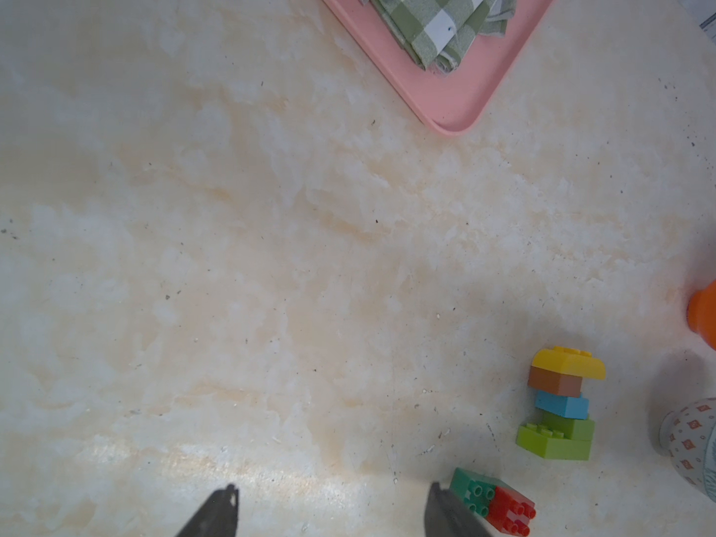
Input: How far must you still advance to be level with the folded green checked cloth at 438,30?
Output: 24.8 centimeters
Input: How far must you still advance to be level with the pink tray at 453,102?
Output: 25.3 centimeters
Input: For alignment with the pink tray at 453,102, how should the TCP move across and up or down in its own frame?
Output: 10.6 centimeters right, then 11.0 centimeters up
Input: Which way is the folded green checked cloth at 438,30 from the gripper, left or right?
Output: Right
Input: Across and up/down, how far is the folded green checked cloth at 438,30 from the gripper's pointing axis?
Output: 8.6 centimeters right, then 15.3 centimeters up
